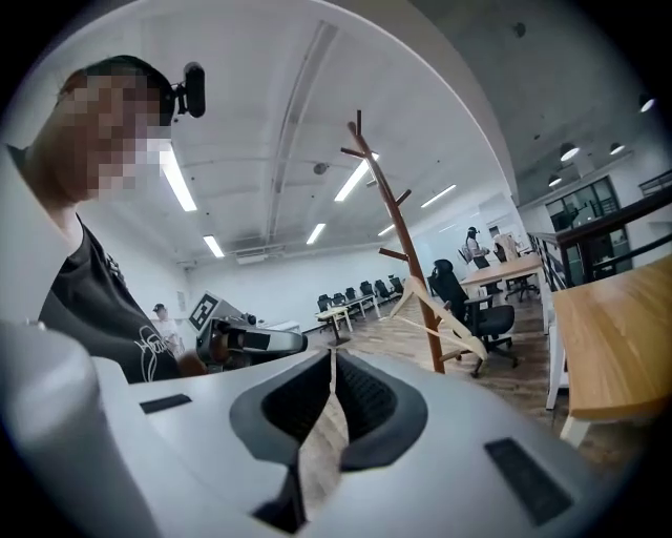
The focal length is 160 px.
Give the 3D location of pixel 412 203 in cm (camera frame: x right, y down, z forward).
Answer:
(276.1, -239.3, 514.3)

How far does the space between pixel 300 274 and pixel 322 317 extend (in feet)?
6.880

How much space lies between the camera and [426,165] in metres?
3.505

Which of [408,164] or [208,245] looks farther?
[408,164]

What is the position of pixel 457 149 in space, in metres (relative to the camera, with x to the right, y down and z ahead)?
(3.083, -3.039, 2.842)

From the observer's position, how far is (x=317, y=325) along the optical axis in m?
5.001

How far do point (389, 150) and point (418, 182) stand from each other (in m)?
1.991

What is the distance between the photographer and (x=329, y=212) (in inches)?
180.03

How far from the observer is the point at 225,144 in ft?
5.237

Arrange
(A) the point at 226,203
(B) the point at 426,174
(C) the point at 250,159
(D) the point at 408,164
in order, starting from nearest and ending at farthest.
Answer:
(C) the point at 250,159
(A) the point at 226,203
(D) the point at 408,164
(B) the point at 426,174

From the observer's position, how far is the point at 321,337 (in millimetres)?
4100

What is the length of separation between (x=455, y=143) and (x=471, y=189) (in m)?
1.837

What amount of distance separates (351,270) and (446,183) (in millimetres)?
4477

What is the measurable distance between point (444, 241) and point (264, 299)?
636.6 cm

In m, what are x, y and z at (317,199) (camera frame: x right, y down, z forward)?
(-0.451, -1.787, 3.799)

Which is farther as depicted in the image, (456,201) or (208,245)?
(456,201)

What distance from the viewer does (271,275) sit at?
16.178 ft

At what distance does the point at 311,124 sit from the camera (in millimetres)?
1861

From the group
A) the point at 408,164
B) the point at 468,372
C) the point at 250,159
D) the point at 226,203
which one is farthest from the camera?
the point at 408,164

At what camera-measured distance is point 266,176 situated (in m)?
2.520

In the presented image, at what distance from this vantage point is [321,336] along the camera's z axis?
13.825 feet

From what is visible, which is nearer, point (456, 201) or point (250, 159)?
point (250, 159)

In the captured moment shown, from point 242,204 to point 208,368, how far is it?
3658 millimetres
